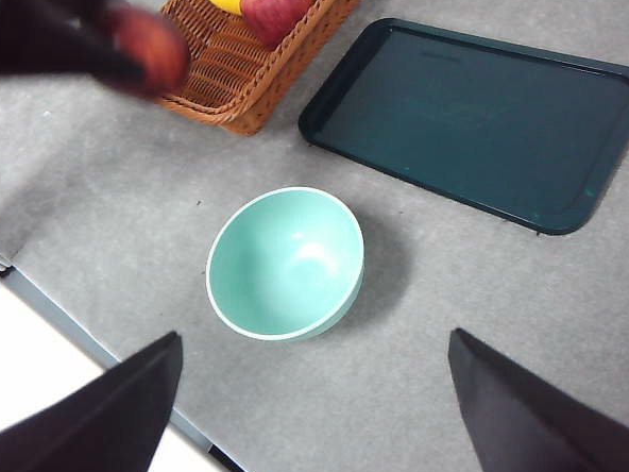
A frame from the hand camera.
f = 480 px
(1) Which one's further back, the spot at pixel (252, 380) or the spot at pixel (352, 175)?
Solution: The spot at pixel (352, 175)
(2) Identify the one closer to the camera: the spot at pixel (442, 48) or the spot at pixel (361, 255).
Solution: The spot at pixel (361, 255)
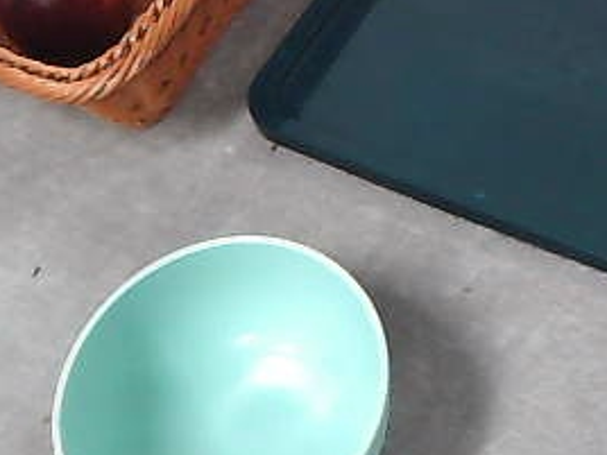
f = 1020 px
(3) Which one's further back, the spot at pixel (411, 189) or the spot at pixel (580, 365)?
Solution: The spot at pixel (411, 189)
